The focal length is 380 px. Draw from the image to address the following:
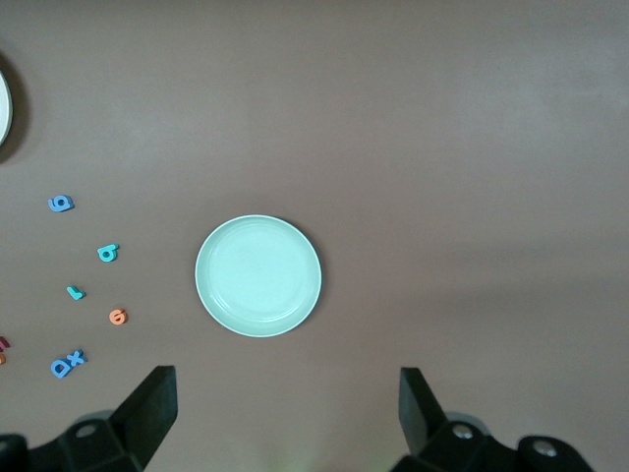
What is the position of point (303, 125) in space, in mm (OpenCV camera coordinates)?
(-21, -170, 576)

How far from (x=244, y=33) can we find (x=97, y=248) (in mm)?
412

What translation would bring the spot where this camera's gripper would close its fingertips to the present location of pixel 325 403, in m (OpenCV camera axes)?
(0.026, 0.227, 0.491)

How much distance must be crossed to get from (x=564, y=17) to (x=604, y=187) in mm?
255

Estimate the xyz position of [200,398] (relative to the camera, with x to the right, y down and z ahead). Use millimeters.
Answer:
(-203, 283, 664)

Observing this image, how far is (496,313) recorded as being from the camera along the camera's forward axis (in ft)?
2.016

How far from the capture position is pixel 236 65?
0.565 meters

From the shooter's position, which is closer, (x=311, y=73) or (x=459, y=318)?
(x=311, y=73)

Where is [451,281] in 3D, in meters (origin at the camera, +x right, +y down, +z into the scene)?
(0.216, 0.071, 0.609)

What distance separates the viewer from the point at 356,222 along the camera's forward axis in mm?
599

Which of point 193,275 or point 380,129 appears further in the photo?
point 193,275

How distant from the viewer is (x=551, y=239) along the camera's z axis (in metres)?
0.591

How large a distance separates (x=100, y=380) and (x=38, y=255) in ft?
0.787

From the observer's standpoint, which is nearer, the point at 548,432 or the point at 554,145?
the point at 554,145

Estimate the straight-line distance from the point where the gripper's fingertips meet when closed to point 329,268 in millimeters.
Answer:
450

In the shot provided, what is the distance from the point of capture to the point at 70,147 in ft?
1.955

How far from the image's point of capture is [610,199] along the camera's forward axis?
57.7 centimetres

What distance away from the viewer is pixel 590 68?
54.7cm

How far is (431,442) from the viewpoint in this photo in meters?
0.102

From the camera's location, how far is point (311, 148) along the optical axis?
582 mm

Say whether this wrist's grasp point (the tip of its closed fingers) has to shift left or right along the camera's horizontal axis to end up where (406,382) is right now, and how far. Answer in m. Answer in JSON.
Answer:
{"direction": "right", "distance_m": 0.043}

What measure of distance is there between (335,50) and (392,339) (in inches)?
18.12

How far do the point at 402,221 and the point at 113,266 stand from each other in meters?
0.478

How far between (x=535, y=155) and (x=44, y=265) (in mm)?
807

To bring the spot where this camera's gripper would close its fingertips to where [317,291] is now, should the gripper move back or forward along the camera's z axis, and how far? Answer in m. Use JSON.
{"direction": "forward", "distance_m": 0.432}
